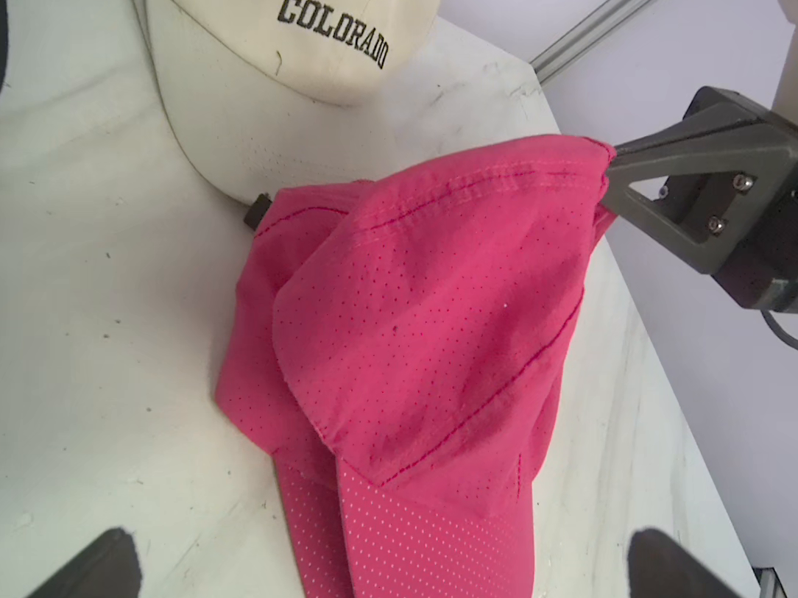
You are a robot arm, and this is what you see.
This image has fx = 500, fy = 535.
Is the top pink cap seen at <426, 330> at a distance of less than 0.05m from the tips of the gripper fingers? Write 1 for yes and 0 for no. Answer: 0
